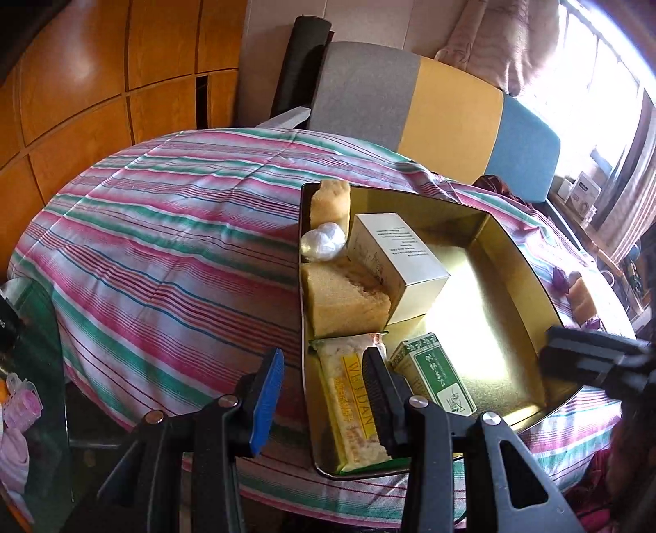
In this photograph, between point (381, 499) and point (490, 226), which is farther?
point (490, 226)

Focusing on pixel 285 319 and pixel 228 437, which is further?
pixel 285 319

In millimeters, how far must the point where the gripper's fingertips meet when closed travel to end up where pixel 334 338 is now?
49

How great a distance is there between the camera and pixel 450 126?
2.427 feet

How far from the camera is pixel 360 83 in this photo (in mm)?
735

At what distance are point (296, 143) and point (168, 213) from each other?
0.995 feet

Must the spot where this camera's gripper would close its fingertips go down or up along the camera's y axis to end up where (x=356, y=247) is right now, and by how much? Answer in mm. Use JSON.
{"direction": "up", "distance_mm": 71}

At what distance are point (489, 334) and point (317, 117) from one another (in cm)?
98.8

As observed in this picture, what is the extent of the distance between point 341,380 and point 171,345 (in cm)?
13.7

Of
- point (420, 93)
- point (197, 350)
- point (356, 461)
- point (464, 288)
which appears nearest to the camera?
point (356, 461)

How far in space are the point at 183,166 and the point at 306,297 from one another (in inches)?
15.59

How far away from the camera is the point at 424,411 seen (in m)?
0.068

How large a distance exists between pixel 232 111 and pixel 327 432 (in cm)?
143.8

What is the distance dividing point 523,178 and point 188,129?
4.797 feet

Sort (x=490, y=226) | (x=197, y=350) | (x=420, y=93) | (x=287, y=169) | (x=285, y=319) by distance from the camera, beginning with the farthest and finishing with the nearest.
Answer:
1. (x=420, y=93)
2. (x=287, y=169)
3. (x=490, y=226)
4. (x=285, y=319)
5. (x=197, y=350)

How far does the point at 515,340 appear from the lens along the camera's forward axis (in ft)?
0.731

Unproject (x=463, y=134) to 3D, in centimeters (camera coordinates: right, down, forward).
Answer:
(55.6, -59.7, 74.3)

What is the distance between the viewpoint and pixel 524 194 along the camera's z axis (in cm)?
79.1

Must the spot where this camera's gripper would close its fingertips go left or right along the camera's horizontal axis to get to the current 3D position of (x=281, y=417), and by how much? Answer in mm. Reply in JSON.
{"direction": "left", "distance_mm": 29}

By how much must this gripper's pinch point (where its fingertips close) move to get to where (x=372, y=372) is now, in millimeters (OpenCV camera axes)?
(21, 0, -33)

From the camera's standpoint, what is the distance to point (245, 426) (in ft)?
0.221

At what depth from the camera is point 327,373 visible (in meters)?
0.162

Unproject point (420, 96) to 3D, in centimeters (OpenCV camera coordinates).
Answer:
(37.3, -72.4, 70.7)

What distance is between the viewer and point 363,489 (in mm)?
130

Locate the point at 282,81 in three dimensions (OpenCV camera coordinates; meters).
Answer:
(-0.173, -0.891, 0.822)

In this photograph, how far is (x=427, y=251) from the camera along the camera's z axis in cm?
21.0

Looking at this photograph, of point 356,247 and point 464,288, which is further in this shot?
point 464,288
